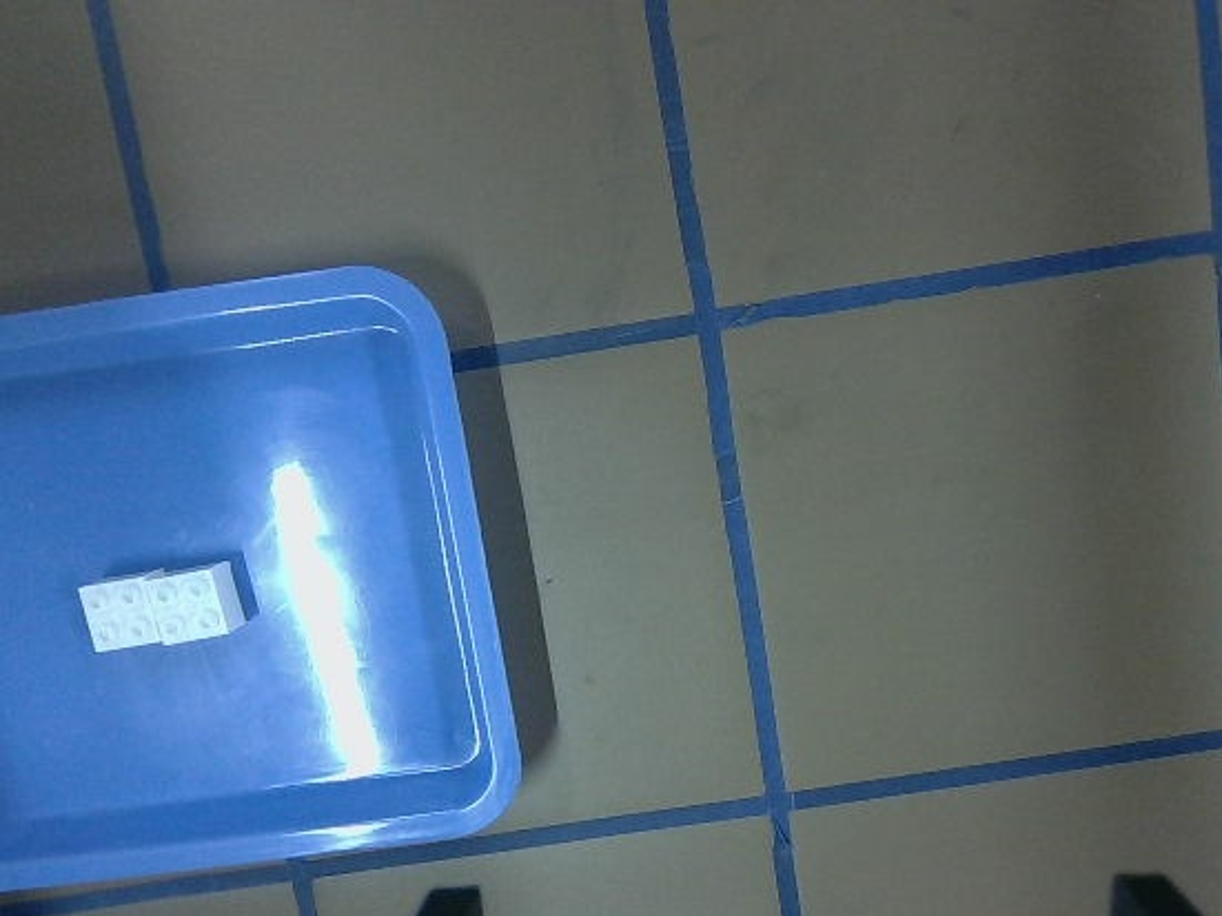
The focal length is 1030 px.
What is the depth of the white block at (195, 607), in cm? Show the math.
Actual size: about 3.2 cm
Endpoints: (186, 572), (203, 638)
Size in pixels = sqrt((203 - 186)^2 + (638 - 572)^2) = 68 px
Distance = focal length * actual size / size in pixels = 1030 * 3.2 / 68 = 48.5 cm
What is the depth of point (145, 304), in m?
0.44
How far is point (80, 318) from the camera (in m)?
0.44
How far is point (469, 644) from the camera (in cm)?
49.5
